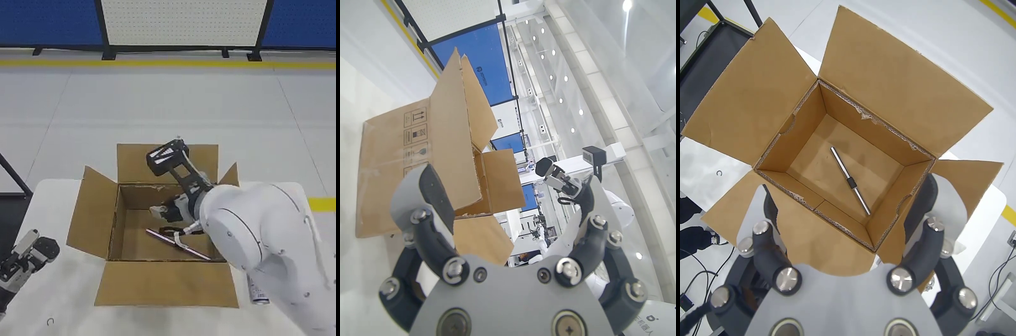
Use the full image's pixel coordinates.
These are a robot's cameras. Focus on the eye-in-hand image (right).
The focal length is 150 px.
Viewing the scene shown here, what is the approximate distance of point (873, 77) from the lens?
28.0 cm

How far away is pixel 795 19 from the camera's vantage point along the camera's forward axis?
1.170 metres

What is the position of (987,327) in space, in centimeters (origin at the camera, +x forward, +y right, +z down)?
(103.6, 112.6, 128.4)

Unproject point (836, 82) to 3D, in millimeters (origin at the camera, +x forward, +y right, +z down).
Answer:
(317, -25, -173)

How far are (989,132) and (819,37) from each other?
1540 mm

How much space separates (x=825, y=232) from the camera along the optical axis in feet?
0.931

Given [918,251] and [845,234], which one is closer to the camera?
[918,251]

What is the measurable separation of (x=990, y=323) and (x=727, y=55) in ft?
8.519

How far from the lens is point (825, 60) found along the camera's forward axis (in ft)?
0.983

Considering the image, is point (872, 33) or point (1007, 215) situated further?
point (1007, 215)

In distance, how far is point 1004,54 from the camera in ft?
3.912

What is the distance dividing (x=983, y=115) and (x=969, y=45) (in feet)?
5.198

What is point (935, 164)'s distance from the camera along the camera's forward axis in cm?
31.2

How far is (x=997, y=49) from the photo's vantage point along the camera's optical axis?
119.6 centimetres

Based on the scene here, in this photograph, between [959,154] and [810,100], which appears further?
[959,154]

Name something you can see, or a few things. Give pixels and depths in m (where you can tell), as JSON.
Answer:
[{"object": "thin metal rod", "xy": [849, 181], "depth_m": 0.441}, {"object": "small C-shaped ring", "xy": [718, 172]}]

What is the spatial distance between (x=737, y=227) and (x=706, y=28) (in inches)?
72.43

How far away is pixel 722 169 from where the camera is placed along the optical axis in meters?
0.467
